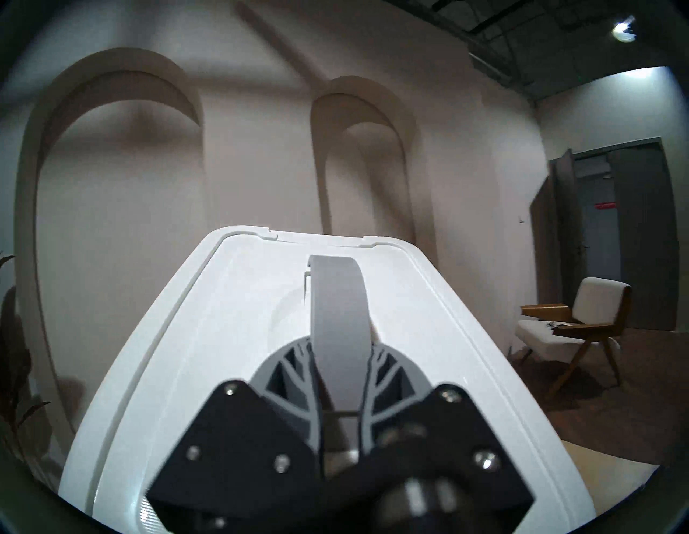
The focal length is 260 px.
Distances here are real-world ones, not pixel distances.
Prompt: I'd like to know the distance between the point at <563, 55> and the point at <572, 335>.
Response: 3.53 meters

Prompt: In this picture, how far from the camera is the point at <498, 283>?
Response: 1.98 meters

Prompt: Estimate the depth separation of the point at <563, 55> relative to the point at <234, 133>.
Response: 1.35 meters

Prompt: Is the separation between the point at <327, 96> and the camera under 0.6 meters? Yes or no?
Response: no

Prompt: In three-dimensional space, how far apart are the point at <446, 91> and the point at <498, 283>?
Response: 1.53 meters

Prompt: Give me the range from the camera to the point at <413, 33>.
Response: 1.68 meters

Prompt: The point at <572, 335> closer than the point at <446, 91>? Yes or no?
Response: yes

